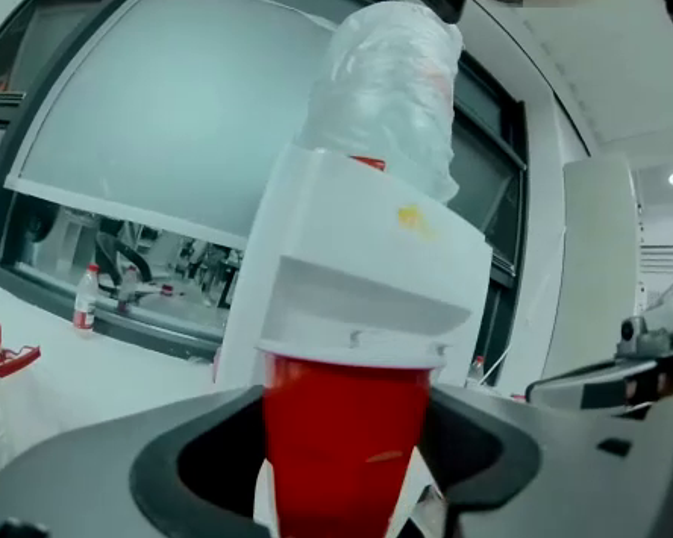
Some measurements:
Q1. Is the spot at (x=475, y=156) located more distant from the camera compared to the spot at (x=402, y=91)?
A1. Yes.

Q2. Taking depth into account, what's the distance between the spot at (x=475, y=156) and the spot at (x=555, y=276)? Tell me briefly.
A2. My estimate is 35.1 inches.

Q3. What's the depth to the spot at (x=323, y=170)? Tell me briefly.
A3. 7.5 inches.

